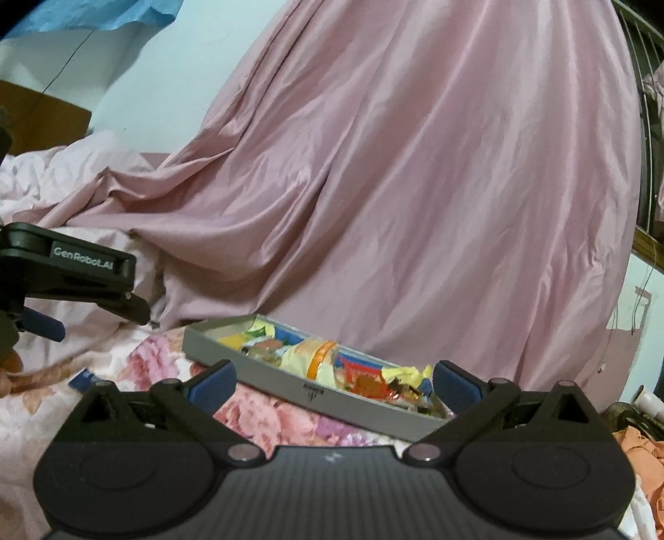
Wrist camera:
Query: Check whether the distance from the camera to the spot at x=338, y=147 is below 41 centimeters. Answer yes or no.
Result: no
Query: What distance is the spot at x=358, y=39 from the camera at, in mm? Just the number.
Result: 568
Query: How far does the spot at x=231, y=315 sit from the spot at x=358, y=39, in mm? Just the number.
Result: 707
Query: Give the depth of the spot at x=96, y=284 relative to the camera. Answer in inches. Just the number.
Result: 4.6
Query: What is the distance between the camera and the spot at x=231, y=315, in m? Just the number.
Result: 0.566
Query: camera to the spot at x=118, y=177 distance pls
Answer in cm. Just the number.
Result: 45.9
